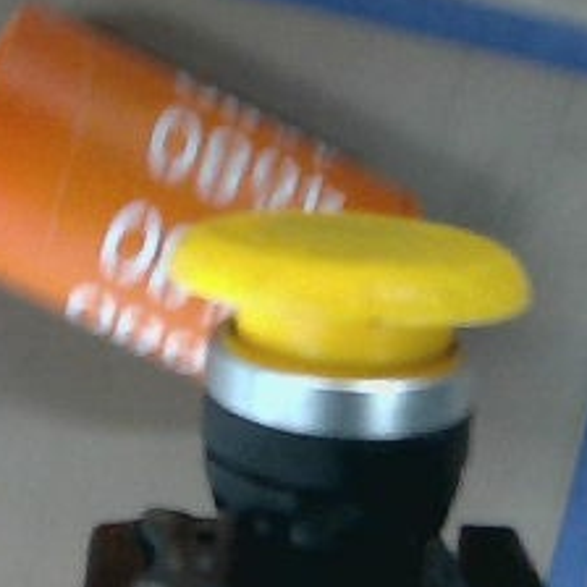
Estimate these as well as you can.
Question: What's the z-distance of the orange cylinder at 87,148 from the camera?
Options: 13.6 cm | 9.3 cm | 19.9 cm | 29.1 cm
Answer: 19.9 cm

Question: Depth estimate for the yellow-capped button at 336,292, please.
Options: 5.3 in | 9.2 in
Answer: 5.3 in

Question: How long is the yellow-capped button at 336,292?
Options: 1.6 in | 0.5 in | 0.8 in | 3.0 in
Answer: 1.6 in

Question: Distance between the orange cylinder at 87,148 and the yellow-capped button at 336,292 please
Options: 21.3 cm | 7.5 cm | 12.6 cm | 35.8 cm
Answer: 7.5 cm

